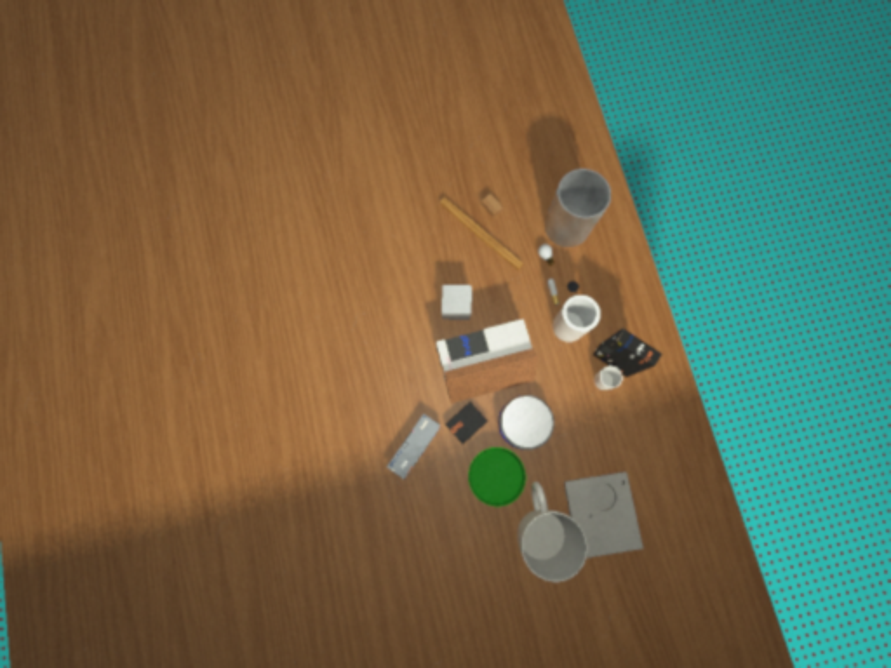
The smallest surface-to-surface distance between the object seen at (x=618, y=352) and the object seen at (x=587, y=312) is 3 centimetres.
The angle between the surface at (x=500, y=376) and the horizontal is 70 degrees.
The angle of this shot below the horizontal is 78 degrees.
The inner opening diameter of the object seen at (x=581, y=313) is 5 centimetres.
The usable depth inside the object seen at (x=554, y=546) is 11 centimetres.
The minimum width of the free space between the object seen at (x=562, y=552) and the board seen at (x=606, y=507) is 1 centimetre.
